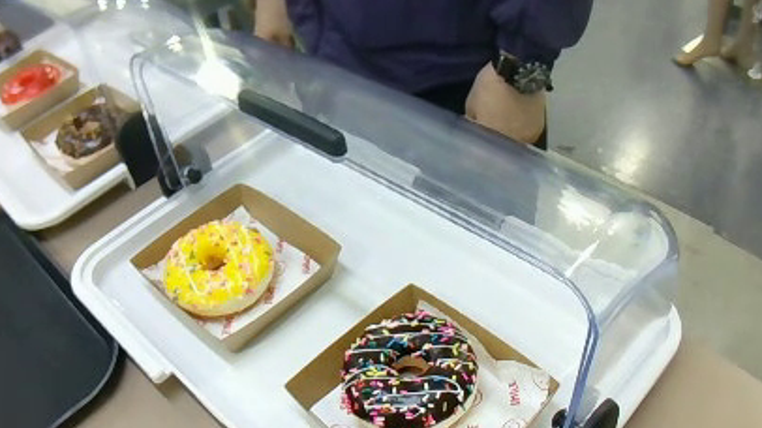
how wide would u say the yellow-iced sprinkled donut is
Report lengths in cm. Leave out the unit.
9.4

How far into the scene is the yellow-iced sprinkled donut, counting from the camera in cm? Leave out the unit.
56.6

